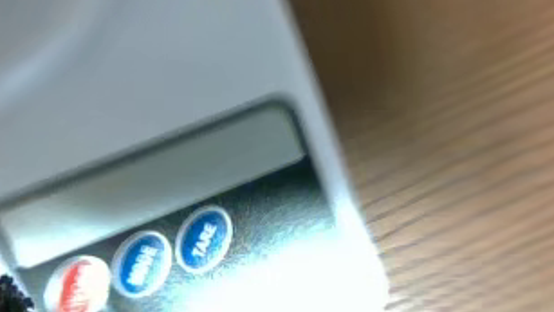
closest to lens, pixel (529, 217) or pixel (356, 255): pixel (356, 255)
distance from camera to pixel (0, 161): 0.12 m
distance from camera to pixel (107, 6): 0.12 m
